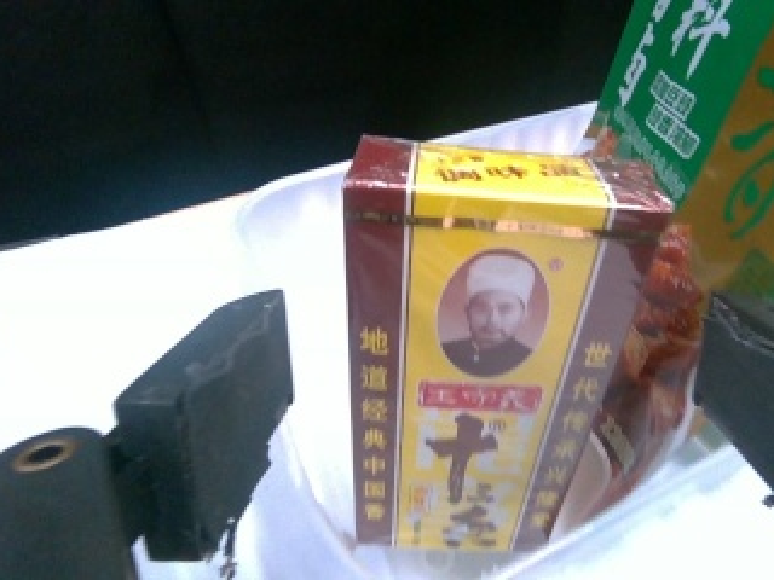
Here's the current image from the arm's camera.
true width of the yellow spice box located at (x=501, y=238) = 59 mm
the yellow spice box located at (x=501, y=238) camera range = 99 mm
